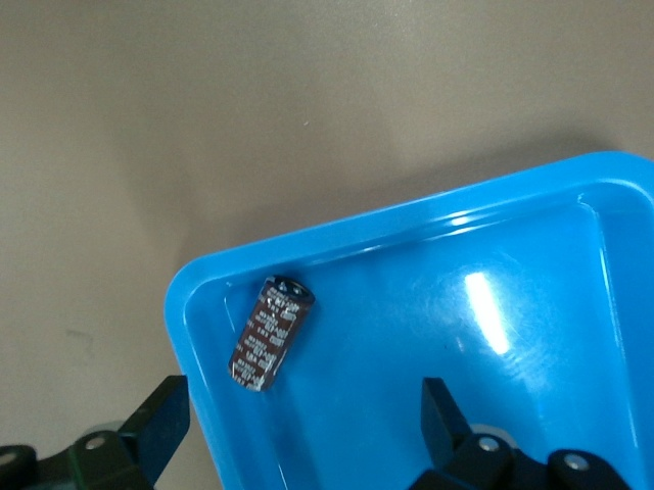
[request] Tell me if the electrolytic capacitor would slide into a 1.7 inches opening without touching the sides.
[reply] Yes.
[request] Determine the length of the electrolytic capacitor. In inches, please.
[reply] Approx. 2.6 inches.
